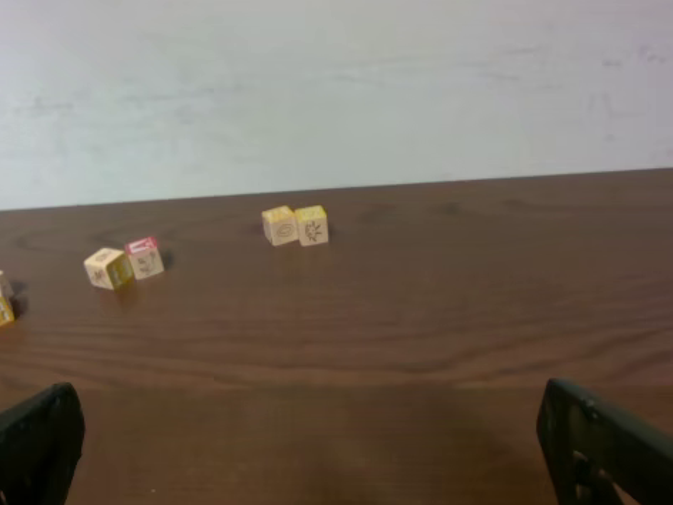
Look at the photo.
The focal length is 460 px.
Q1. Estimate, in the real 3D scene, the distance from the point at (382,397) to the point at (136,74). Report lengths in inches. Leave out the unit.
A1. 18.7

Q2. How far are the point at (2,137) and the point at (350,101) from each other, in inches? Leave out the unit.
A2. 18.5

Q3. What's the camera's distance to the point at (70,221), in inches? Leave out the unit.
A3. 23.3

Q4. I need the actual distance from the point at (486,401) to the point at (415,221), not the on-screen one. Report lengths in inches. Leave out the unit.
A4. 9.8

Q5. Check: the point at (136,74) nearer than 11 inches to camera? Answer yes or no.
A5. no

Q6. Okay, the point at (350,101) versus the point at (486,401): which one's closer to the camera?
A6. point at (486,401)

